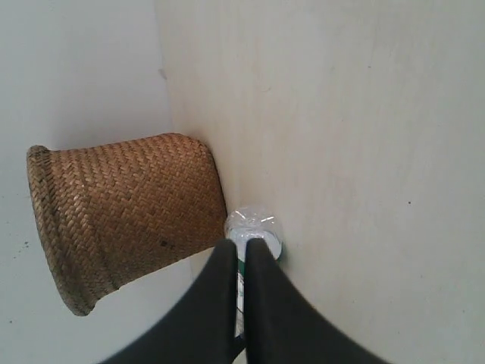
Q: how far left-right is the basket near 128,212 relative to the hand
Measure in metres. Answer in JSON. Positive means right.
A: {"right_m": -0.142}
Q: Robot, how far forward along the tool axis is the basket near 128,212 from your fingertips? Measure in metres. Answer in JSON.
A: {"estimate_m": 0.336}
